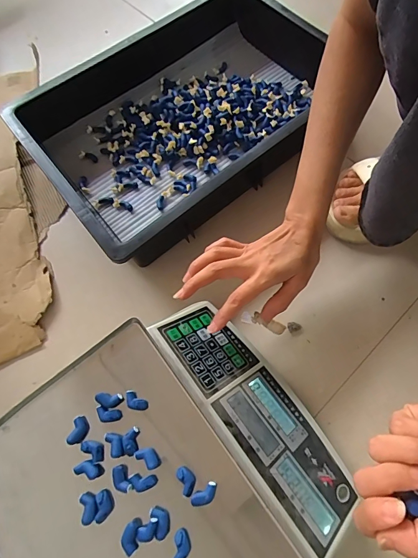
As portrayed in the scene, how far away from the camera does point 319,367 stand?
439 mm

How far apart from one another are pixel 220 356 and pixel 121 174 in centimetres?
33.3

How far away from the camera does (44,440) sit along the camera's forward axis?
34.9 centimetres

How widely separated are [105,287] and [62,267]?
73mm

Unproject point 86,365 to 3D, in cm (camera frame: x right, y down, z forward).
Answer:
(-11.3, 8.0, 35.9)

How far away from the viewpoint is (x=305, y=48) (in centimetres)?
58.8

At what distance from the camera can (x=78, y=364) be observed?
1.180ft

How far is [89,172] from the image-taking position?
0.579m

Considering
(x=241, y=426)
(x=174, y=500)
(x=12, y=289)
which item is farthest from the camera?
(x=12, y=289)

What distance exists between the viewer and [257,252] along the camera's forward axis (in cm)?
38.0

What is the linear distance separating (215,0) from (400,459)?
0.687 m

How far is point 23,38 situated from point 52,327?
69.8 centimetres

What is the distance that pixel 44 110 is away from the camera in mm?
555

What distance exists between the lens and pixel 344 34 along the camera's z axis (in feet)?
1.062

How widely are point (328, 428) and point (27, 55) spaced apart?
3.109 feet

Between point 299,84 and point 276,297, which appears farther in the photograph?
point 299,84

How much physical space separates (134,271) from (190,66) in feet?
1.289

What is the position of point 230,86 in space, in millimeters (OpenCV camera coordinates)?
(38, -320, 574)

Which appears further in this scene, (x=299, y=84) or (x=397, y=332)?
(x=299, y=84)

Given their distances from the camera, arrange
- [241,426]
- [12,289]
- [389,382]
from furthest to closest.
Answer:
[12,289] → [389,382] → [241,426]

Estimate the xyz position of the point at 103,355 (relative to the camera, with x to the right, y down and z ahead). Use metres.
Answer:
(-0.098, 0.072, 0.362)

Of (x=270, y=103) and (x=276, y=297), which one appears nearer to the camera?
(x=276, y=297)

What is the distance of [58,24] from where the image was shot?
0.810 m
